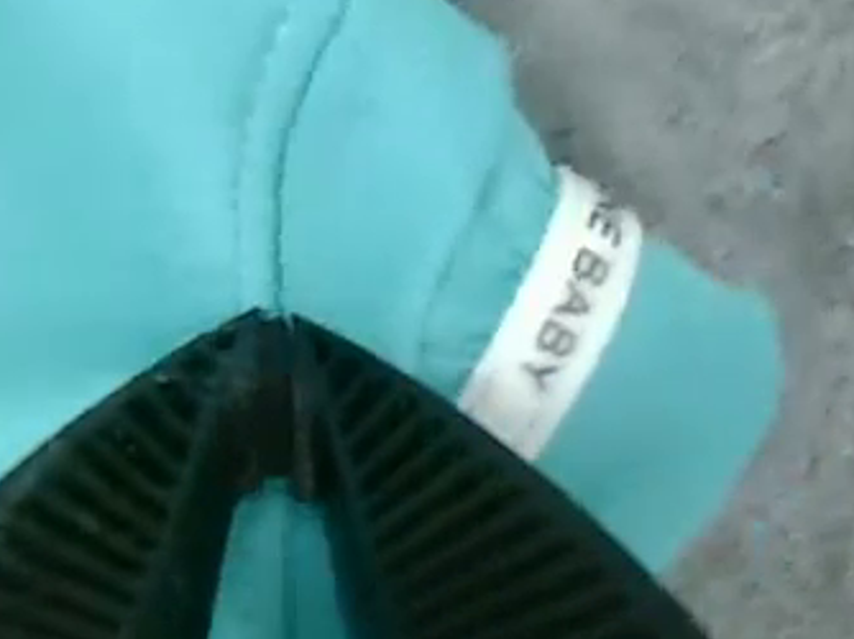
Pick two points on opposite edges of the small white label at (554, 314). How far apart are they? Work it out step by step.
Real size ~ 1.2 cm
Opposite edges: (514, 298), (609, 338)
Size in the image = sqrt((609 - 514)**2 + (338 - 298)**2) = 103 px
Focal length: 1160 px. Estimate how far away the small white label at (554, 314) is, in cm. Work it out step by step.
Distance from the camera = focal length * real size / size in the image = 1160 * 1.2 / 103 = 13.5 cm
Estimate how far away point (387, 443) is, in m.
0.108
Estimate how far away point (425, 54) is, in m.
0.120
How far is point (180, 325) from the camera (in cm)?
12.1
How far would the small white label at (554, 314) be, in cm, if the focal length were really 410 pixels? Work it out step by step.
Distance from the camera = focal length * real size / size in the image = 410 * 1.2 / 103 = 4.8 cm
